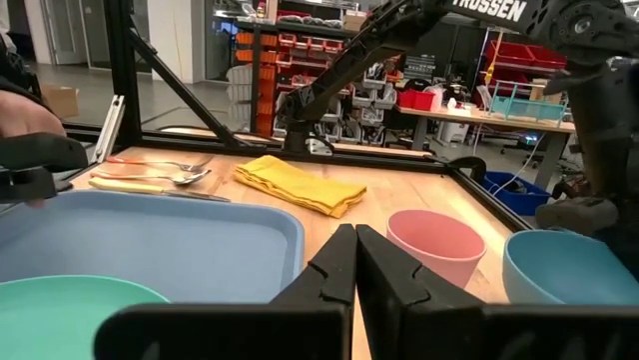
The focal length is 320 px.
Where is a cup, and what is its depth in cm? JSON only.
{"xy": [433, 236], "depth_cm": 30.1}
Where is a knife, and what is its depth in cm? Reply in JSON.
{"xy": [154, 189], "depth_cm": 50.7}
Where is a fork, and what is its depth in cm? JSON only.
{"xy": [190, 168], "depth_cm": 62.1}
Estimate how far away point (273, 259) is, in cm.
39.0
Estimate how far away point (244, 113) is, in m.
2.923
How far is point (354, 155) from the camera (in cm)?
76.8
